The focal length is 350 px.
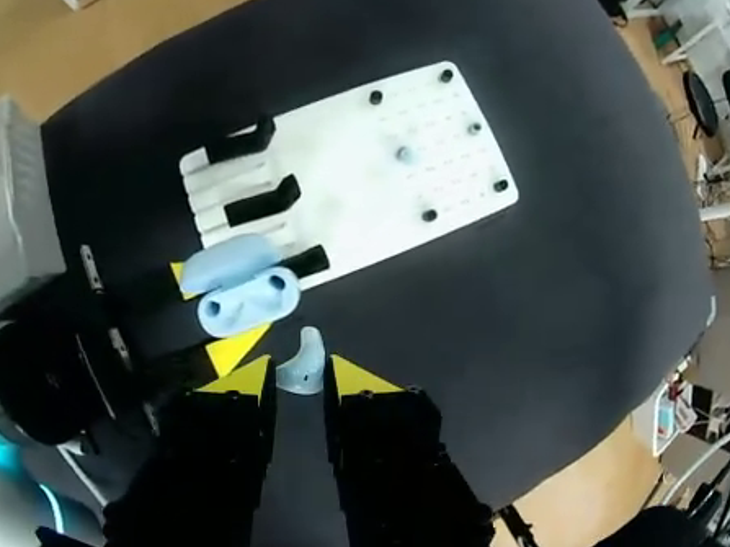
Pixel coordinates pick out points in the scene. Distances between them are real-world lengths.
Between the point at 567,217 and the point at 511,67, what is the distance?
0.175 meters

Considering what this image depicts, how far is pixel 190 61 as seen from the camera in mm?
286

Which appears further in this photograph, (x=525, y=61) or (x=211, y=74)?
(x=525, y=61)

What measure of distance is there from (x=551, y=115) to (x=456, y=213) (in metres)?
0.174

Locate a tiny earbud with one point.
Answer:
(301, 353)

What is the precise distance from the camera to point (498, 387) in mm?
321

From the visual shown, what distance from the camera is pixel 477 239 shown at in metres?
0.313

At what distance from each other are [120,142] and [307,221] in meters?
0.229

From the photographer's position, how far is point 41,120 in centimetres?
90.5

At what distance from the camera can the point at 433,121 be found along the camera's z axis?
11.92 inches

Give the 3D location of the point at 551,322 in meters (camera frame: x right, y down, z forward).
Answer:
(0.196, 0.055, 0.324)

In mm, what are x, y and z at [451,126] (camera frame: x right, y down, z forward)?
(87, -138, 304)

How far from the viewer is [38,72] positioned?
2.895ft

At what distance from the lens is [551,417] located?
32.9 cm

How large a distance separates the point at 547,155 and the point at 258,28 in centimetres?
34.1

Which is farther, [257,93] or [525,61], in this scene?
[525,61]

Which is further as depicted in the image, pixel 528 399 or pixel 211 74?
pixel 528 399

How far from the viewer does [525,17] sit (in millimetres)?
315
